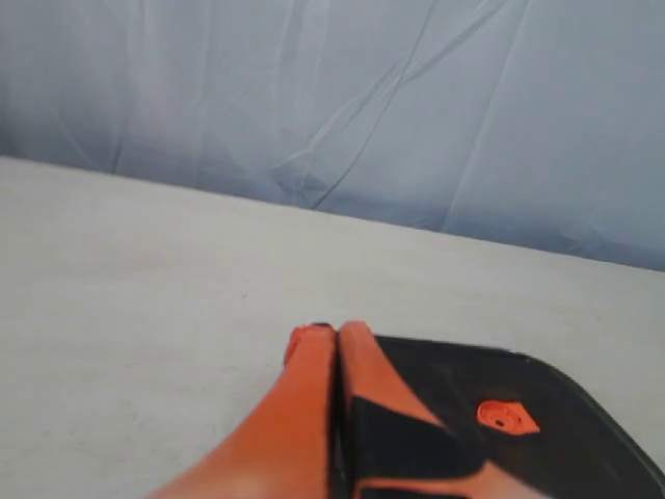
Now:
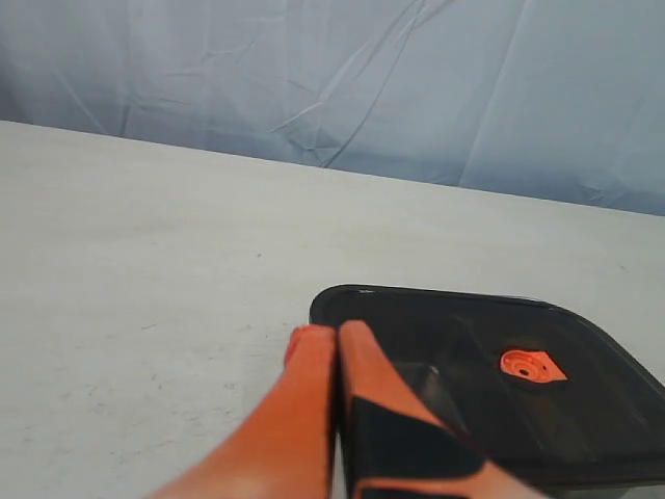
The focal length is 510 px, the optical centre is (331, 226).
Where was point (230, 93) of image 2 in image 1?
[222, 135]
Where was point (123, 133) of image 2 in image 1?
[114, 170]
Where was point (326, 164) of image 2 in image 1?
[313, 206]
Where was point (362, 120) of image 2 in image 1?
[349, 165]
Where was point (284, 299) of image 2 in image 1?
[267, 342]
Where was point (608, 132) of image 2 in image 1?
[584, 185]
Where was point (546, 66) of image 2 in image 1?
[525, 121]
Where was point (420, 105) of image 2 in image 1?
[405, 153]
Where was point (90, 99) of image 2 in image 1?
[84, 137]
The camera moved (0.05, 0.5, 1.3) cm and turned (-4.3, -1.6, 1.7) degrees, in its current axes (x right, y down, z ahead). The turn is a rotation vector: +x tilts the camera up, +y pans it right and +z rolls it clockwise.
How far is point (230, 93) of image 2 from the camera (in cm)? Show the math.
Match in image 1: (222, 135)
Lens distortion: small
Corrected for the turn = (222, 135) rotated by (4.3, 1.6, -1.7) degrees = (232, 99)
Parallax in y = 99 - 93 = 6 px, too small to triangulate
Depth by eye ≈ 68.3 cm
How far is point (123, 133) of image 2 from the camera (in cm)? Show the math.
Match in image 1: (114, 170)
Lens distortion: small
Corrected for the turn = (114, 170) rotated by (4.3, 1.6, -1.7) degrees = (126, 138)
Parallax in y = 138 - 133 = 5 px, too small to triangulate
Depth by eye ≈ 69.7 cm
